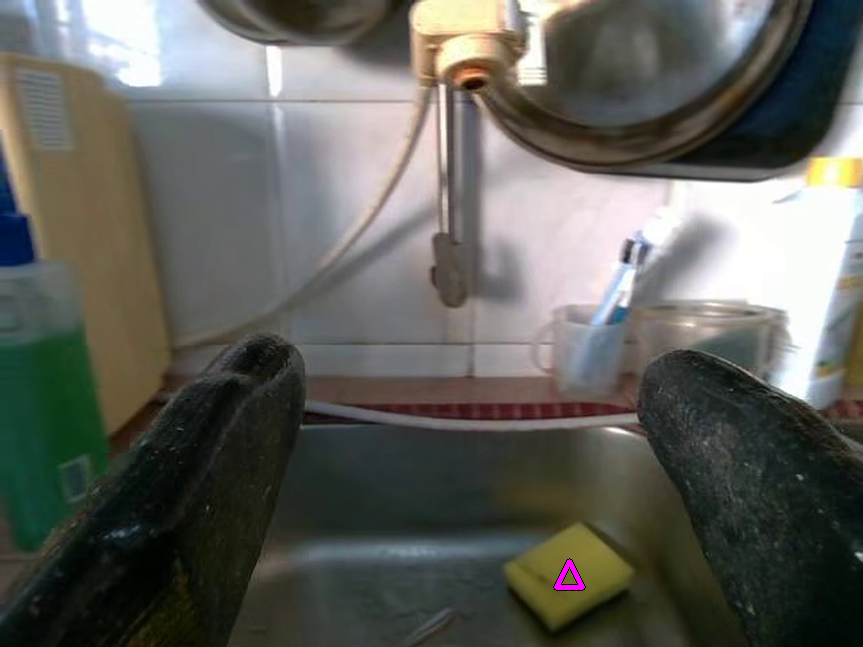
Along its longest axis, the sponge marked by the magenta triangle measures 0.102 m.
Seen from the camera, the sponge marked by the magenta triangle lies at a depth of 0.484 m.
